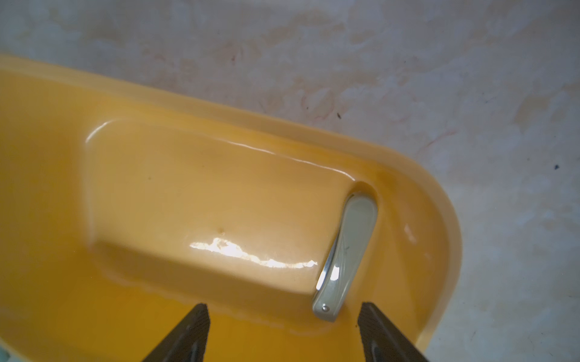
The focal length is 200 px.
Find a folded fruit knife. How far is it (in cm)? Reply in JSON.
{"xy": [348, 251], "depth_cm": 13.8}
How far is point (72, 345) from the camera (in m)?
0.13
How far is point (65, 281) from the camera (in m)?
0.14
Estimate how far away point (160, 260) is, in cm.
17.0
